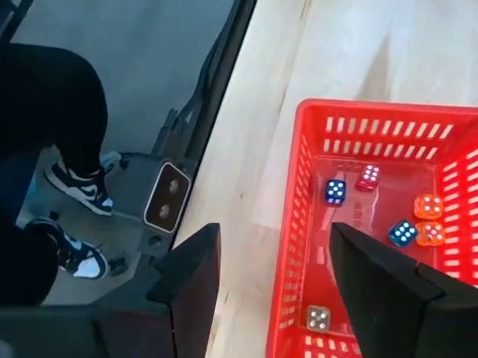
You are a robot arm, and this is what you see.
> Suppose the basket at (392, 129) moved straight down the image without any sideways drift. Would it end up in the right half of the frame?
yes
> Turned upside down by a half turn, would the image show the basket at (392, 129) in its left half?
yes
